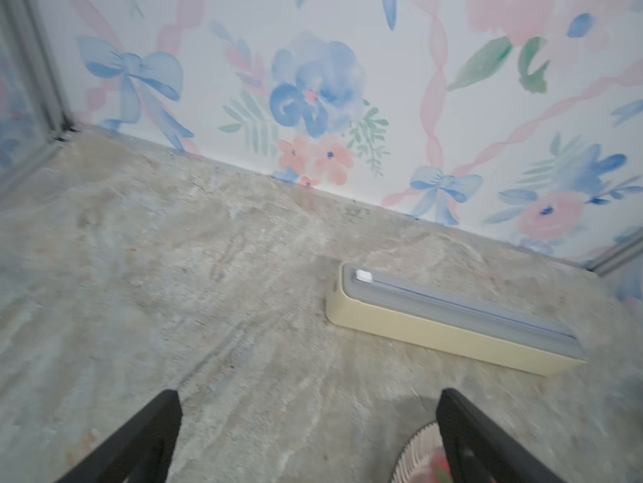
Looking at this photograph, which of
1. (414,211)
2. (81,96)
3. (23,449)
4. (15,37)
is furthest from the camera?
(414,211)

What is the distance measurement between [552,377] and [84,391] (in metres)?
0.582

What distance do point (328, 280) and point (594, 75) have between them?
0.499 meters

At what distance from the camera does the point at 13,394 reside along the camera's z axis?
0.658 feet

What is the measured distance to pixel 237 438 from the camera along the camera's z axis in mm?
233

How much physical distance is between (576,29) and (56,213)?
715 mm

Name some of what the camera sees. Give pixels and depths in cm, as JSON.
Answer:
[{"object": "long cream wrap box", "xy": [453, 320], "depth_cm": 33.0}]

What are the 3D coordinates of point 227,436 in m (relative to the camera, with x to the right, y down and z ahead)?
(-0.083, 0.160, 0.232)

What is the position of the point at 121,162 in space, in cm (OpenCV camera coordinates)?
(-29.9, -11.1, 39.4)

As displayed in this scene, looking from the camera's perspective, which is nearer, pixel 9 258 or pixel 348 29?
pixel 9 258

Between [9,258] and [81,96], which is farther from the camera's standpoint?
[81,96]

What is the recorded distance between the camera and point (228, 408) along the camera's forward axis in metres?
0.245

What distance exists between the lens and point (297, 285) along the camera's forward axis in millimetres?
360

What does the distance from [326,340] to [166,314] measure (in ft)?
0.591

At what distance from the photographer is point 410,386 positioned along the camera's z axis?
1.060ft

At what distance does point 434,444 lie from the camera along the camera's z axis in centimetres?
27.2

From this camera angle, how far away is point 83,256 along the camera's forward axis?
0.945 feet

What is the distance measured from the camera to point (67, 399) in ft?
0.688
